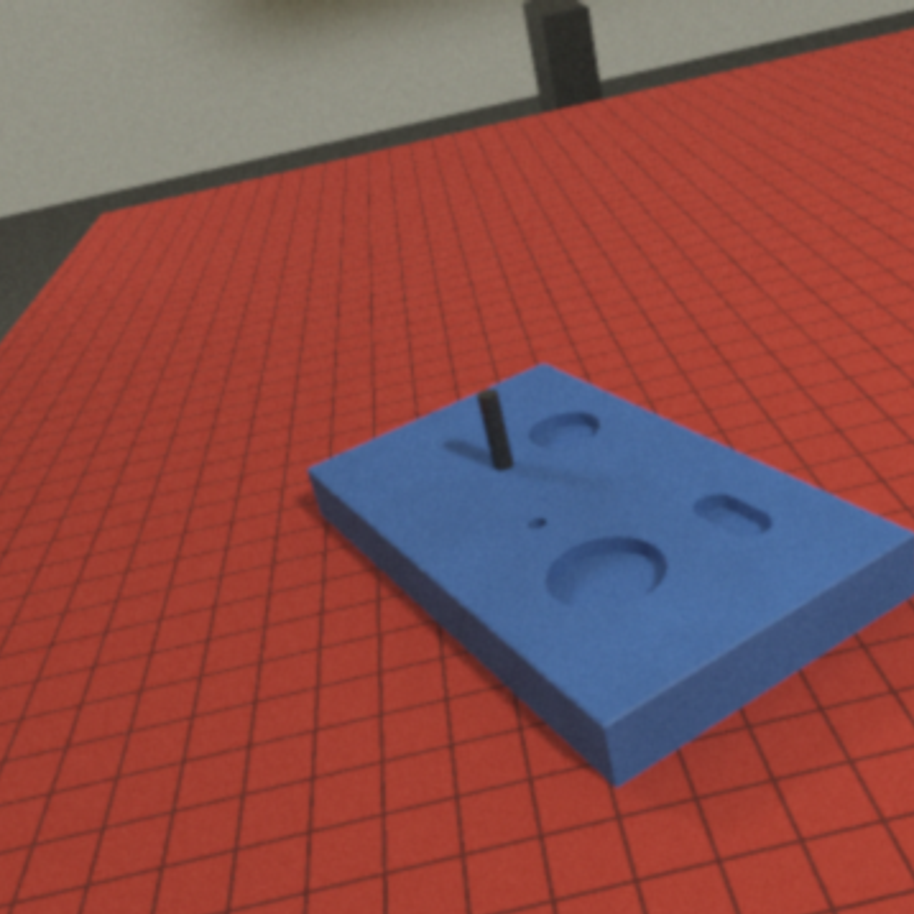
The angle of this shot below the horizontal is 27°.
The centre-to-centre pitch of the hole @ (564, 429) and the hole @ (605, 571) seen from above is 0.07 m.
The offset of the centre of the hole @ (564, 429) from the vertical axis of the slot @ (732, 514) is 0.06 m.
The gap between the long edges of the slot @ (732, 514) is 0.01 m.
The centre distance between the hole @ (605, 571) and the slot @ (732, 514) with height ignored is 0.03 m.
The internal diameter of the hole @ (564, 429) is 0.02 m.
